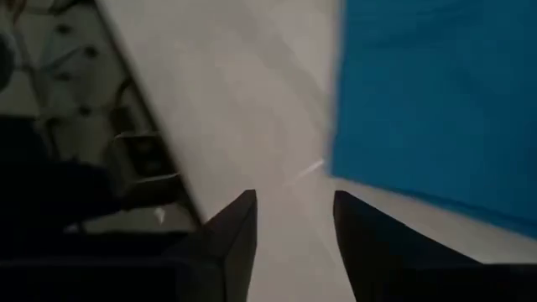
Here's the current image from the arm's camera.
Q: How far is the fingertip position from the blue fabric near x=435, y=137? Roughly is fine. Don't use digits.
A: nine centimetres
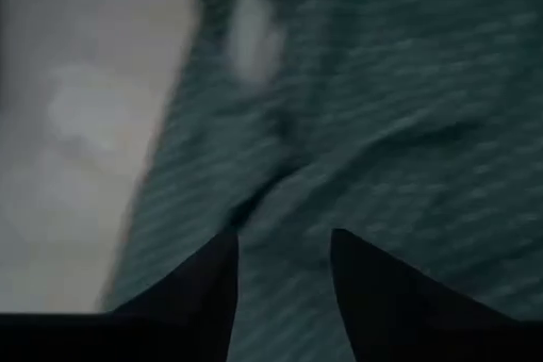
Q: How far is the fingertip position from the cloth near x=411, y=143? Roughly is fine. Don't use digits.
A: eight centimetres
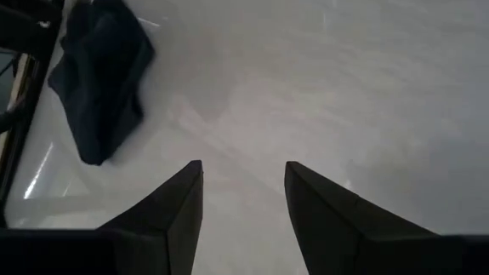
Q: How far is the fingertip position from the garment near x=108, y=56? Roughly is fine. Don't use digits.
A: thirty centimetres
